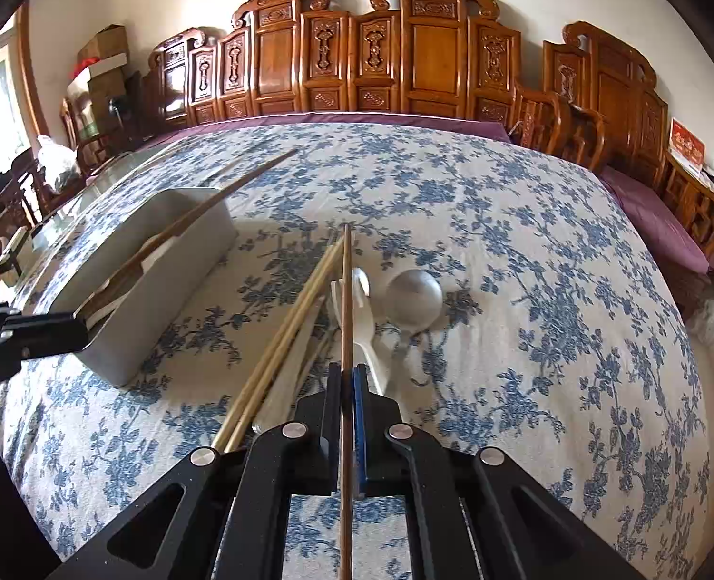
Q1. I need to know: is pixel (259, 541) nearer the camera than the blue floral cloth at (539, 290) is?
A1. yes

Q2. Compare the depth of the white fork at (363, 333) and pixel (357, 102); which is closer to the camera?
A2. The white fork at (363, 333), I think.

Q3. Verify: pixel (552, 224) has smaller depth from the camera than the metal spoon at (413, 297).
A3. no

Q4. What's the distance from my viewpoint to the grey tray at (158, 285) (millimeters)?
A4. 193 millimeters from the camera.

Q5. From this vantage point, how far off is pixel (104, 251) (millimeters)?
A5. Roughly 222 millimeters from the viewpoint.

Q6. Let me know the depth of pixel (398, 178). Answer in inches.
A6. The depth is 14.2 inches.

